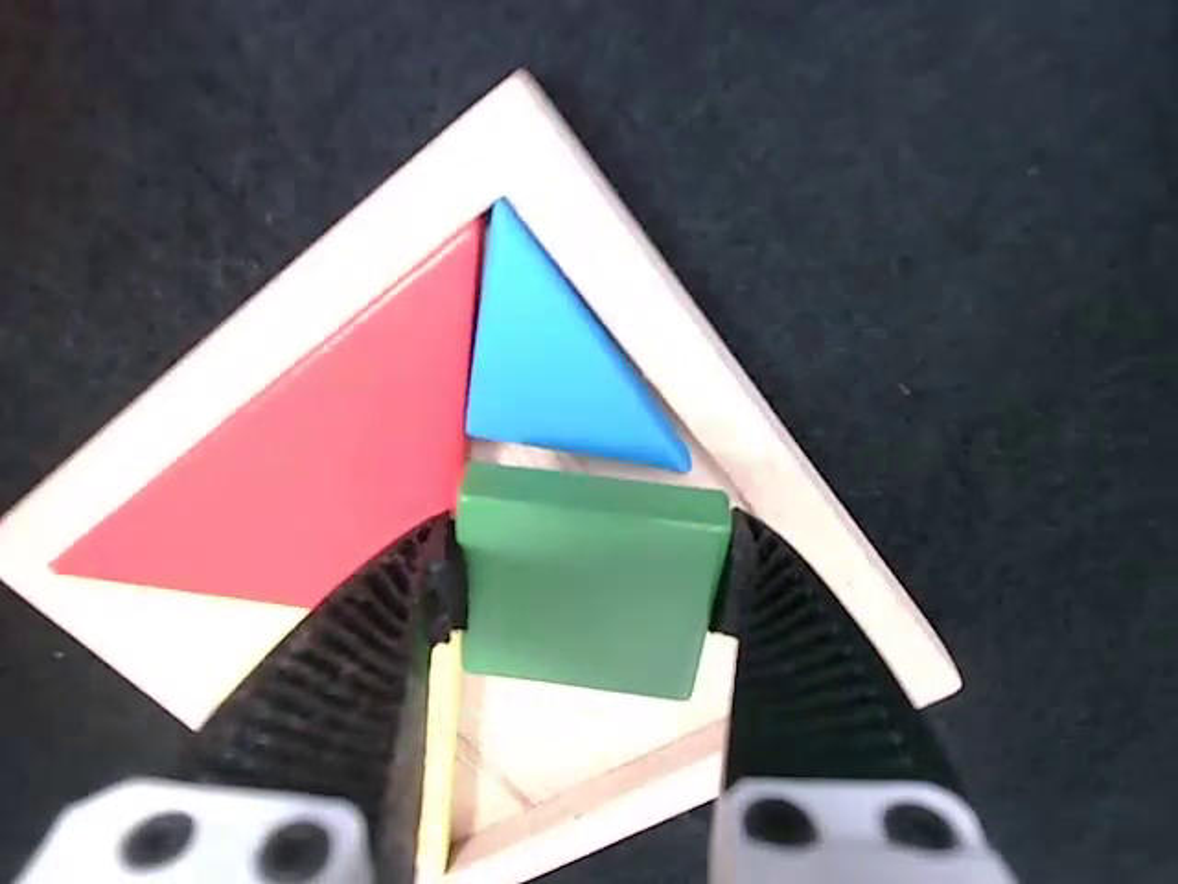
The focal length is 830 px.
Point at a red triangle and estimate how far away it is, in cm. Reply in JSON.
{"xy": [315, 479], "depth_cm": 14.2}
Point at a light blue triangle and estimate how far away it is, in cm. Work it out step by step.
Pixel: (553, 369)
Opposite edges: (468, 431), (605, 325)
Apparent span = √((605 − 468)² + (431 − 325)²) = 173 px
Real span ≈ 2.8 cm
Distance = focal length × real span / apparent span = 830 × 2.8 / 173 = 13.4 cm
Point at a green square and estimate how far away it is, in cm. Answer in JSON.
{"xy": [584, 581], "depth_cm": 12.3}
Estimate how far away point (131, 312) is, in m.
0.130
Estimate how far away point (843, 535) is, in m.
0.143
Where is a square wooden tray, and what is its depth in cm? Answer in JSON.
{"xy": [764, 431], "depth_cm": 13.4}
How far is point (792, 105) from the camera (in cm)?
11.3
